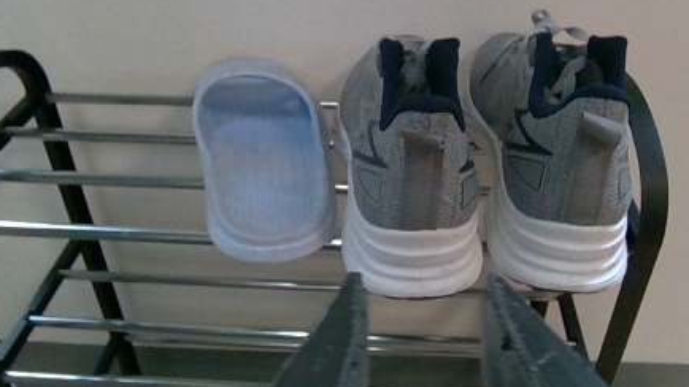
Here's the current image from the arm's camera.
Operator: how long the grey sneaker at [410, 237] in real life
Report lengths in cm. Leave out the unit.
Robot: 15.3
